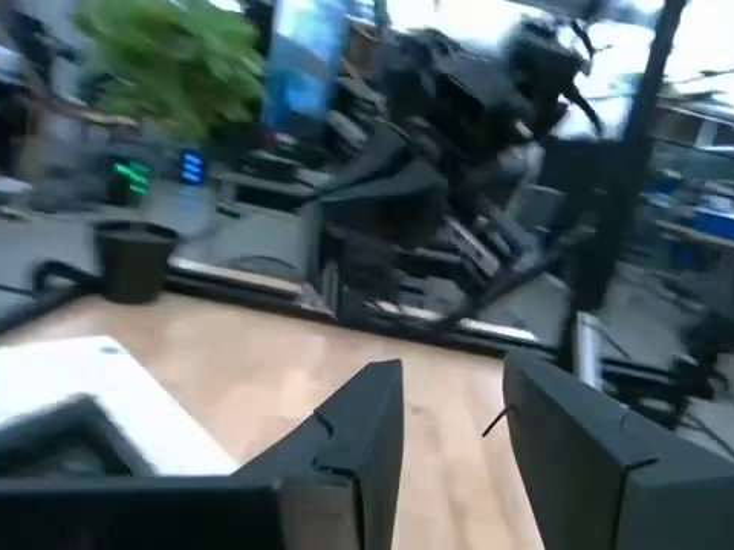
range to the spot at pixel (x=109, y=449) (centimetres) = 19
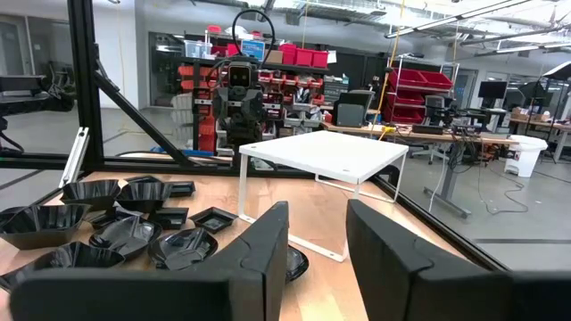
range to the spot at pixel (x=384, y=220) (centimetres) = 8
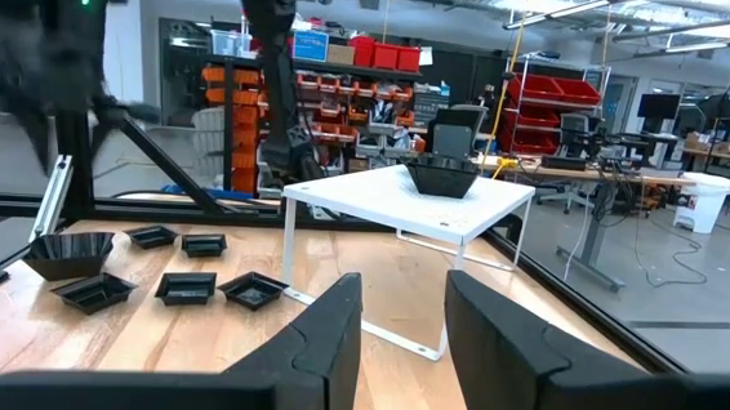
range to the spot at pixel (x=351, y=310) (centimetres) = 8
